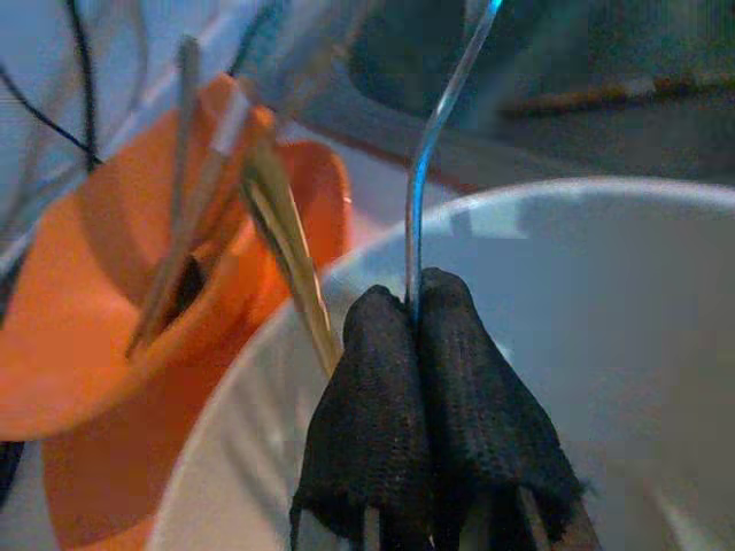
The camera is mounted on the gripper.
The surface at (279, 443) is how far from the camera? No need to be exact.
140 millimetres.
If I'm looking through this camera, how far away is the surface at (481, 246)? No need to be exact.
122 millimetres.
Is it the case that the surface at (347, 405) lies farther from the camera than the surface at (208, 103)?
No.
